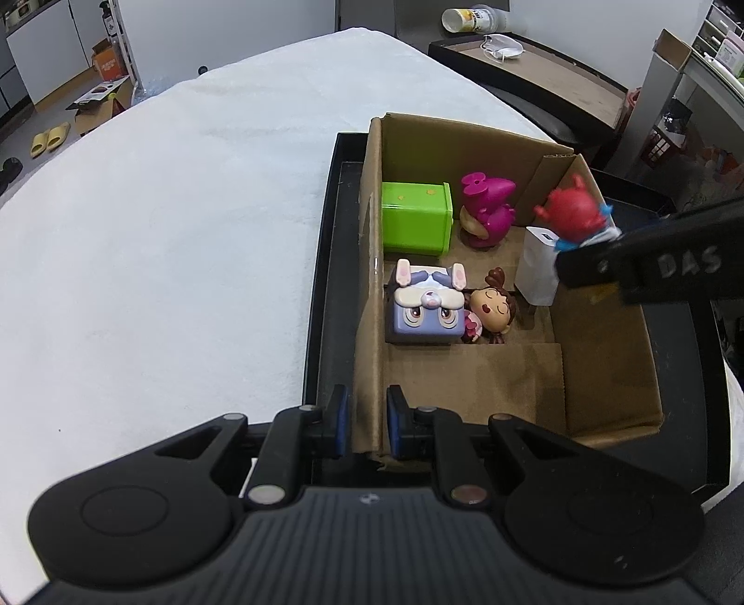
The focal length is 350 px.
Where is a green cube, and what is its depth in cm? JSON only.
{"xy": [416, 217], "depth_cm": 21.0}
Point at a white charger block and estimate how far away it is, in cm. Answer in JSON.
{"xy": [537, 265], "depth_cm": 20.4}
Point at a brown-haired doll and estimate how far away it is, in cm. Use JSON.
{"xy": [493, 312], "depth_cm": 20.9}
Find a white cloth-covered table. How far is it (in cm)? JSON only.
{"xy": [163, 233], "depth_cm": 26.4}
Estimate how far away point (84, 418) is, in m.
0.189
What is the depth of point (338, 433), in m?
0.099
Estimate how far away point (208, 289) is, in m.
0.242
